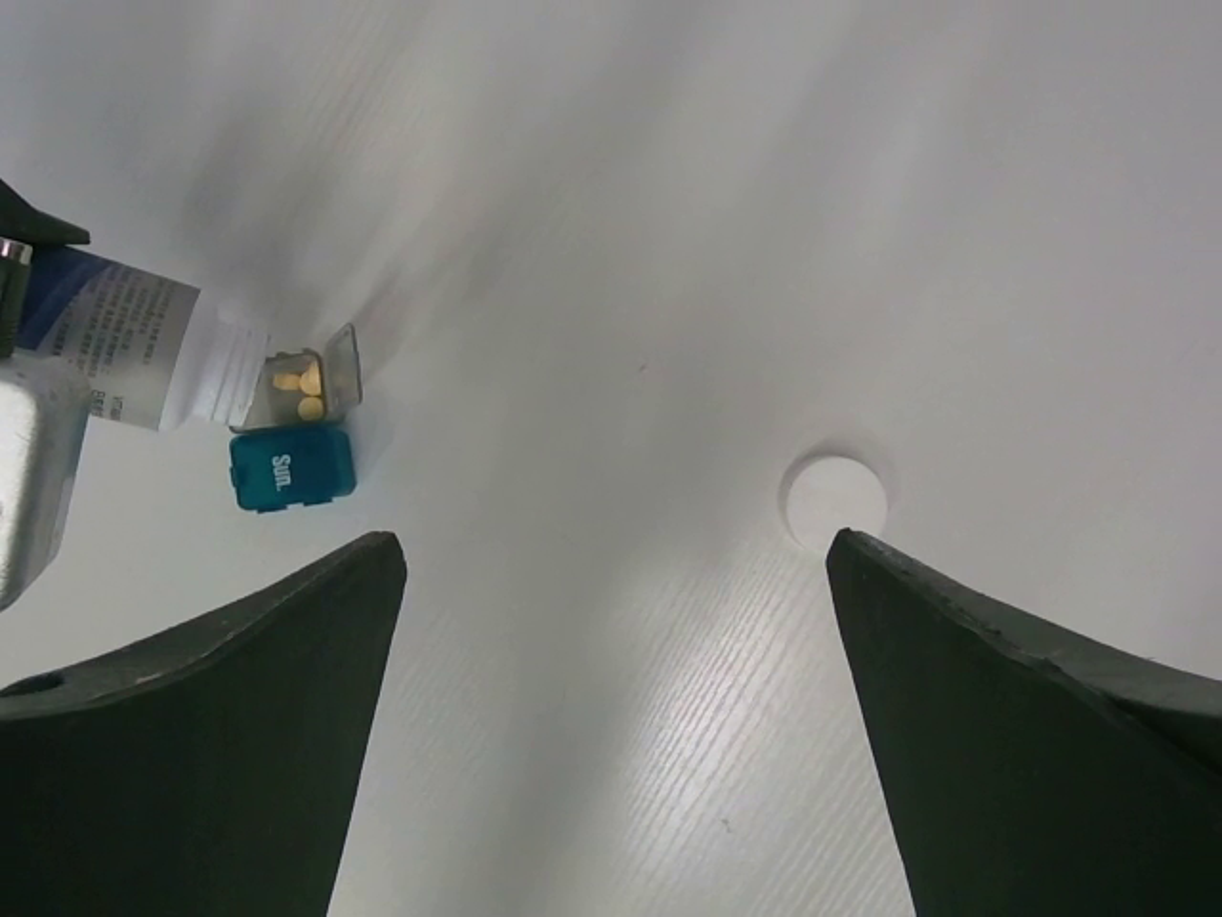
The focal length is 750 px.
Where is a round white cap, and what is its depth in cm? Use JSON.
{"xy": [839, 493], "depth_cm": 28.9}
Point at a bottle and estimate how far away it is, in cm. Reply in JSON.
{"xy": [125, 344], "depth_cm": 22.3}
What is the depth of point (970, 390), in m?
0.291
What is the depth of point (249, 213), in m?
0.301
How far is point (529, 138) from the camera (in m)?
0.298
